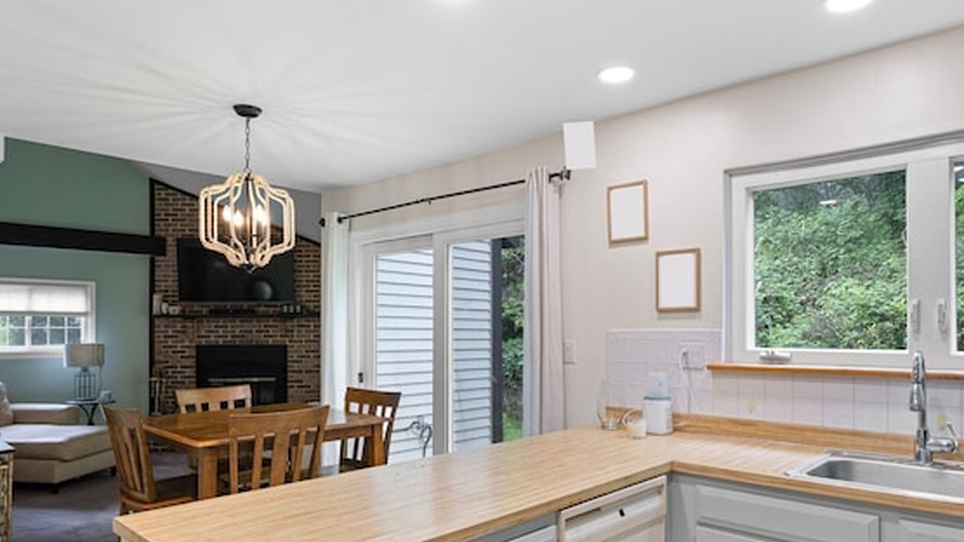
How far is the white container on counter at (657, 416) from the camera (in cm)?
274.0
